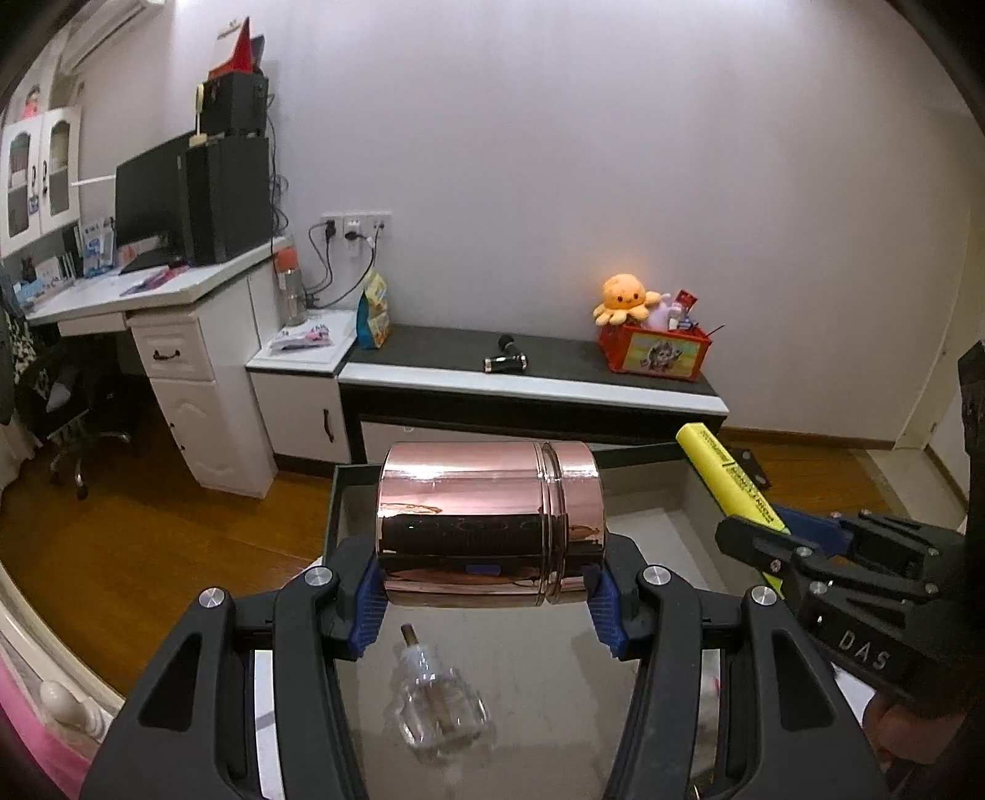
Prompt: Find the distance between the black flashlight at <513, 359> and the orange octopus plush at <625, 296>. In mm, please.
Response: 380 mm

